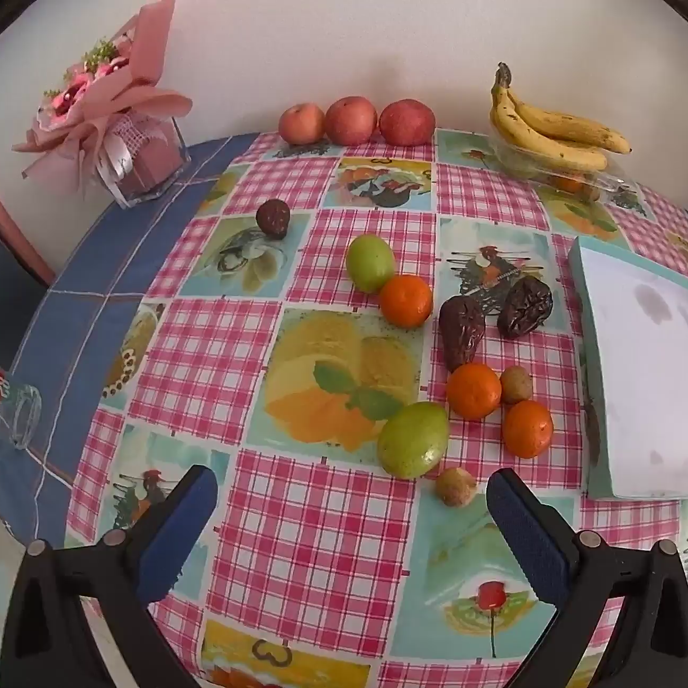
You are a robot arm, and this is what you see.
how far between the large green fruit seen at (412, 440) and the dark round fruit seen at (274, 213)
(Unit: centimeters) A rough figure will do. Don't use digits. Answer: twenty-four centimetres
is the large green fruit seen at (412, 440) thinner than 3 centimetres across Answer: no
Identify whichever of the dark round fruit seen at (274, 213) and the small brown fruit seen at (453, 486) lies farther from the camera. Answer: the dark round fruit
